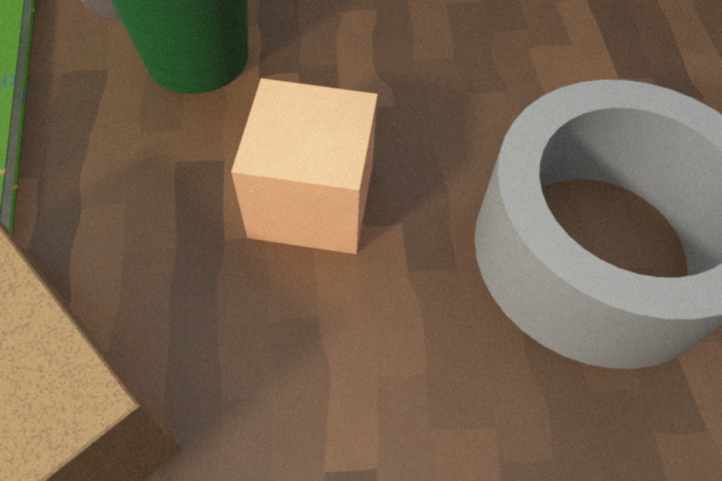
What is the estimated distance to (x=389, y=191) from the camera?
0.290 metres

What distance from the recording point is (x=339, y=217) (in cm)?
25.0

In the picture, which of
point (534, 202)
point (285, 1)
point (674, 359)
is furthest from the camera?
point (285, 1)

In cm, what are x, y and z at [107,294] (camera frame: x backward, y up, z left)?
(-26.0, -2.2, 10.3)

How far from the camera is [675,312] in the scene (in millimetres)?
210

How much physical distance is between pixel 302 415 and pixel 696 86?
0.843 ft

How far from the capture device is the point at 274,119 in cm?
24.8

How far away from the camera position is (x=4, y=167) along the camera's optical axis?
0.903 feet

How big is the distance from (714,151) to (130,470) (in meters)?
0.242

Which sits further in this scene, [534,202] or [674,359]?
[674,359]

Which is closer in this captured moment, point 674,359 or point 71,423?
point 71,423

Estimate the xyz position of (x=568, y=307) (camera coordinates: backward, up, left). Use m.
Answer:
(-0.224, -0.024, -0.073)

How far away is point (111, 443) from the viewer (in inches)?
7.30

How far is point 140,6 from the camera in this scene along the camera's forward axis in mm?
265

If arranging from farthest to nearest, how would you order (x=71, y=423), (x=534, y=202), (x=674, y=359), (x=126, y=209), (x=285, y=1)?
(x=285, y=1) > (x=126, y=209) > (x=674, y=359) > (x=534, y=202) > (x=71, y=423)

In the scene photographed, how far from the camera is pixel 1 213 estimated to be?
26.8 cm

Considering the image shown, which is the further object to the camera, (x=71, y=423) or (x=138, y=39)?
(x=138, y=39)

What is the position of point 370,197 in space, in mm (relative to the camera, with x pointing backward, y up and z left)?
(-288, 19, -4)

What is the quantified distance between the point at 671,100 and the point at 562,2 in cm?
12.7

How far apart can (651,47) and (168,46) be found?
9.75 inches

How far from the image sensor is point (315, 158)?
239 mm

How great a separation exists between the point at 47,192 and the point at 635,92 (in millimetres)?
255

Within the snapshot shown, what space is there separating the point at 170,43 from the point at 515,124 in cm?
15.4
